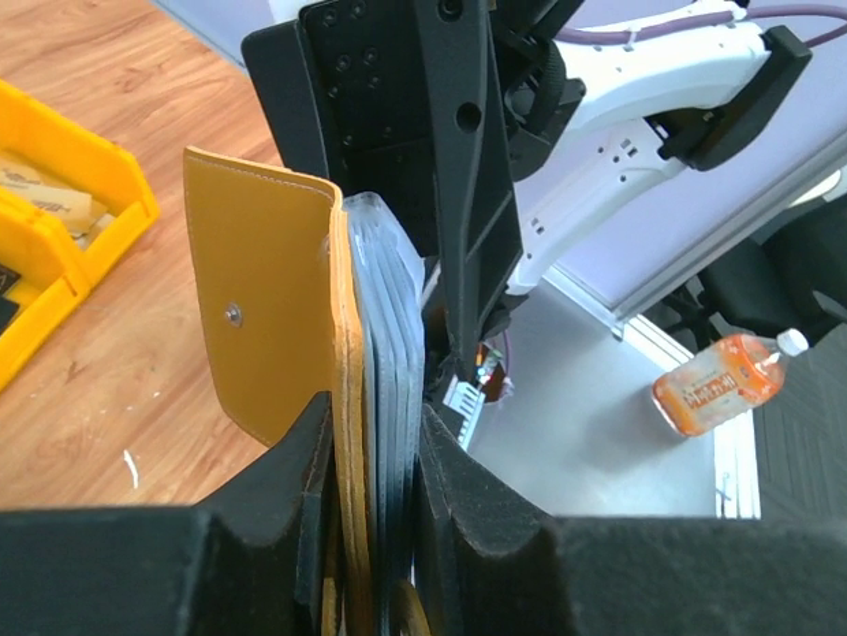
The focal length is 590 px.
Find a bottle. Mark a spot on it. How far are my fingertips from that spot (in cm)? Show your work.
Where the fingertips would meet: at (380, 408), depth ≈ 14.9 cm
Bottle: at (724, 383), depth ≈ 77.8 cm
Ahead = object depth − fingertip depth = 77.8 − 14.9 = 62.9 cm
Right of the fingertips ≈ 45.4 cm
Down from the fingertips ≈ 4.7 cm
Straight-line distance = √(ahead² + right² + down²) = √(62.9² + 45.4² + 4.7²) = 77.7 cm
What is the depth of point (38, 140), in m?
0.562
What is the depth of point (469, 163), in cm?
18.1
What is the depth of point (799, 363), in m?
3.057
